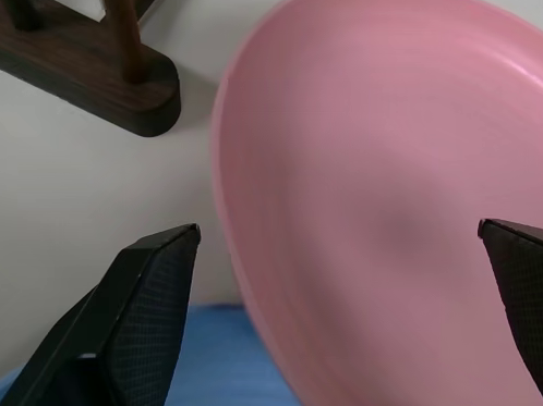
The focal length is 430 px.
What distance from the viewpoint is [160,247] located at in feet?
0.267

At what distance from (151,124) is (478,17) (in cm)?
15.3

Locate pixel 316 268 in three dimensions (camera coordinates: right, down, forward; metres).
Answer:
(0.014, 0.021, 0.135)

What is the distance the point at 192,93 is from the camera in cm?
17.1

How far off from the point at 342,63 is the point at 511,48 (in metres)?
0.089

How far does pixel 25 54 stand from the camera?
0.156 metres

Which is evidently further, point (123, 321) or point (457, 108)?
point (457, 108)

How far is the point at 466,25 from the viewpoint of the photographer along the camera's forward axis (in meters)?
0.193

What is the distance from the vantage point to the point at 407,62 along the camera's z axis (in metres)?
0.187

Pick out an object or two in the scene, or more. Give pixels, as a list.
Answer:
- pink plate (410,212)

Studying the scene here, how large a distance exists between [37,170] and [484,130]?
183 mm

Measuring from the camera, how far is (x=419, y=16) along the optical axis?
0.187m

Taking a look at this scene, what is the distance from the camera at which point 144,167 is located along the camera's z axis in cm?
16.1

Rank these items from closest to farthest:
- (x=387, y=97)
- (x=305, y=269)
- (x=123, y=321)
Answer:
(x=123, y=321) < (x=305, y=269) < (x=387, y=97)

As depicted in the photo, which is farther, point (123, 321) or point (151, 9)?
point (151, 9)

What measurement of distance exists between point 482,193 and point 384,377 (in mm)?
95

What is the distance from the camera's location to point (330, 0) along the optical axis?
0.548 feet

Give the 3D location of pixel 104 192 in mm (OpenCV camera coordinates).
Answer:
(-59, -4, 156)
